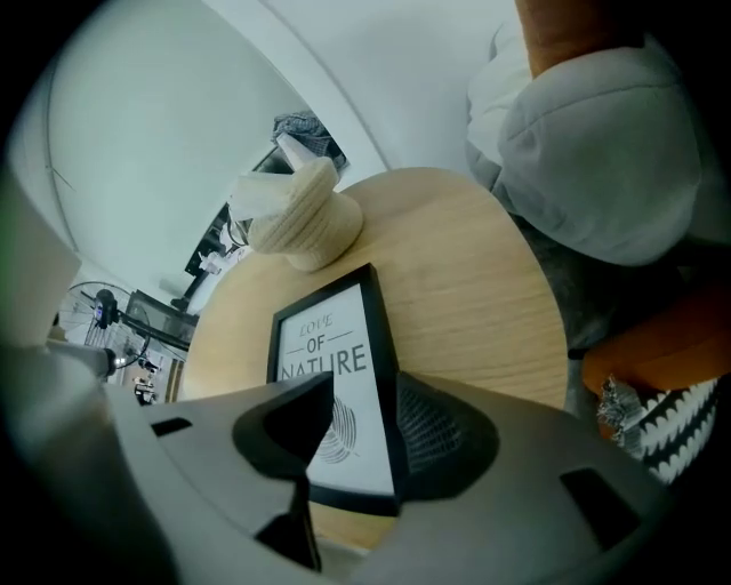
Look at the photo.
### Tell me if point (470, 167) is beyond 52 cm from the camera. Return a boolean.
false

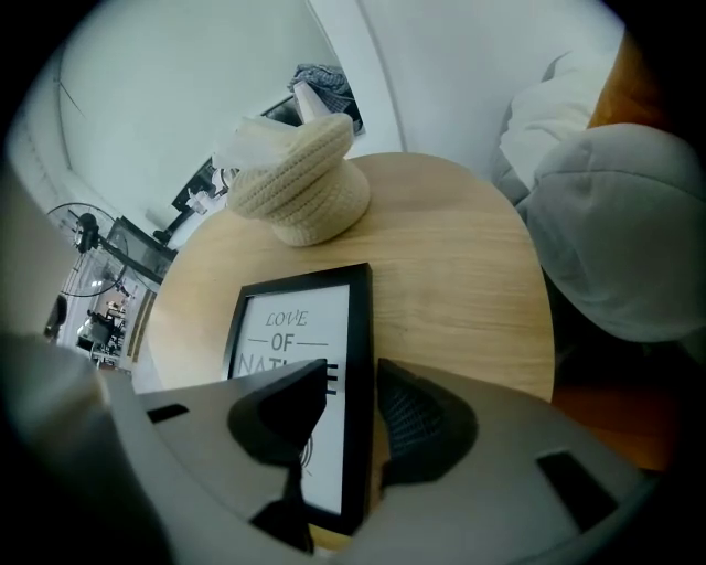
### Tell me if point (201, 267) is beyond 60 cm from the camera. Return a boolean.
false

